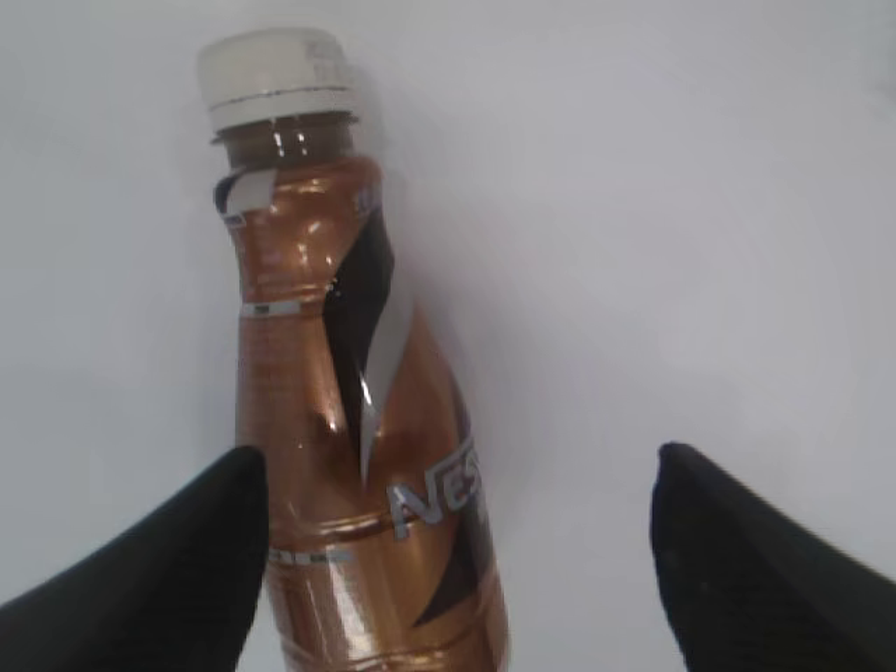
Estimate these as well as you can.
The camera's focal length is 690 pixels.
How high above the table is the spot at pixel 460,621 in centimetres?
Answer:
~5.3 cm.
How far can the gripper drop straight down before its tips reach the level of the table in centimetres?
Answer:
~8.1 cm.
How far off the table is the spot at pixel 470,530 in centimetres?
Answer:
~4.7 cm.
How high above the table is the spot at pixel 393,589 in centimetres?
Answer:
~5.7 cm.
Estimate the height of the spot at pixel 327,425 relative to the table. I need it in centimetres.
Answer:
~5.2 cm.
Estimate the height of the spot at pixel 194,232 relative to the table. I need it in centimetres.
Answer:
~0.0 cm.
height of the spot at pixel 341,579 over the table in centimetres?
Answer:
~5.6 cm.
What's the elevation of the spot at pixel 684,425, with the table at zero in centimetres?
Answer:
~0.0 cm.
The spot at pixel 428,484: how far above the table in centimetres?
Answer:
~5.2 cm.
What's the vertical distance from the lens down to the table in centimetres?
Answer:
~19.1 cm.
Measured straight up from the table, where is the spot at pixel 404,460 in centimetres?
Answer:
~5.3 cm.
